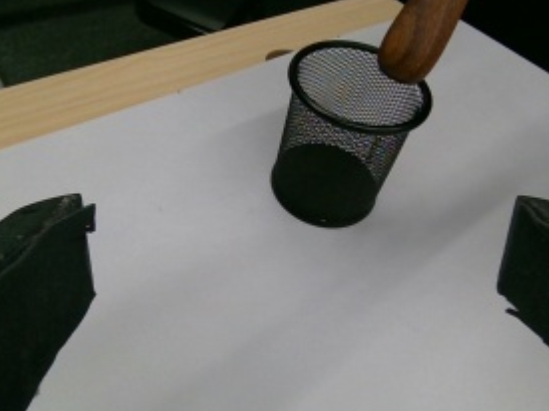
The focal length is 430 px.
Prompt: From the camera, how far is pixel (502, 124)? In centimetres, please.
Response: Roughly 43.1 cm from the viewpoint.

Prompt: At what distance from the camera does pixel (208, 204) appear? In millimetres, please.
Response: Roughly 316 mm from the viewpoint.

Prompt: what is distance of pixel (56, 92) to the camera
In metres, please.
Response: That's 0.398 m.

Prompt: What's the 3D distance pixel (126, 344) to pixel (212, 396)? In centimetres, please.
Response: It comes to 5.7 cm.

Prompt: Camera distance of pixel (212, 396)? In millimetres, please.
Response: Estimated at 234 mm.

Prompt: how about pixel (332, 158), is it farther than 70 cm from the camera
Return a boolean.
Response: false

